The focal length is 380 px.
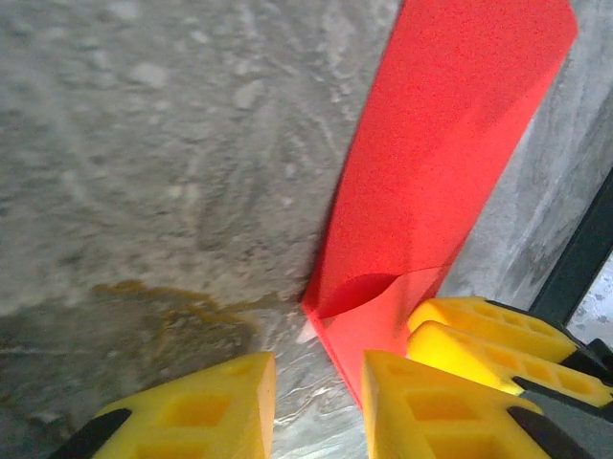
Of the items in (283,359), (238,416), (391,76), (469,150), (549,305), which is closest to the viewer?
(238,416)

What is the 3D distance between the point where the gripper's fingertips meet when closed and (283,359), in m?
0.015

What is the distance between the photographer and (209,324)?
7.8cm

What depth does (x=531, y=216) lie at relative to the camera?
0.249 meters

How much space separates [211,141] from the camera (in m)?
0.059

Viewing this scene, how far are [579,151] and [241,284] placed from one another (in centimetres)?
29.3

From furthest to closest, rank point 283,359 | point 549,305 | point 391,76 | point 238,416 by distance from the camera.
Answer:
point 549,305 > point 283,359 > point 391,76 > point 238,416

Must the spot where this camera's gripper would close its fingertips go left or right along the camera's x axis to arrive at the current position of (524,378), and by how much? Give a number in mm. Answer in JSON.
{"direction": "right", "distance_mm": 68}

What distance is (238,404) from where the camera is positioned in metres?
0.066

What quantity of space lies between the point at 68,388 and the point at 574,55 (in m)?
0.216

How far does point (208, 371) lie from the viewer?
0.078 m

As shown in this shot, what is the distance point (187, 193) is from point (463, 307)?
0.446 ft

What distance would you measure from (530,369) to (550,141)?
0.132 metres

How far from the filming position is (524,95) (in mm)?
144

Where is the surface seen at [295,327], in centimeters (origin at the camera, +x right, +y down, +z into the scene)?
(-0.4, 2.6, 10.2)

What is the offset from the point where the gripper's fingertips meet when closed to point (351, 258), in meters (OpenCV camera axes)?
(0.010, -0.027, 0.013)

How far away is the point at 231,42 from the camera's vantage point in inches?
2.14

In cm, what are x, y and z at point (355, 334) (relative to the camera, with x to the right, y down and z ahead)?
(1.5, 3.6, 12.8)

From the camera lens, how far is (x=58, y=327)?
0.180 ft

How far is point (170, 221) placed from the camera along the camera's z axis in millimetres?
61

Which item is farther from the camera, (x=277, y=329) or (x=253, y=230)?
(x=277, y=329)

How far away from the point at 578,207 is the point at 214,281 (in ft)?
1.454

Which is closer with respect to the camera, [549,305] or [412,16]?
[412,16]

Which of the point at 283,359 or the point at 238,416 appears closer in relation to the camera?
the point at 238,416

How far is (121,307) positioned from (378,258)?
7.7 cm

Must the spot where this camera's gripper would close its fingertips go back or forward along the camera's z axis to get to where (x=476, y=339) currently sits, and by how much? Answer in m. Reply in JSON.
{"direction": "forward", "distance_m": 0.043}

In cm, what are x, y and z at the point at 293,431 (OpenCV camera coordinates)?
(-0.6, 7.2, 13.2)
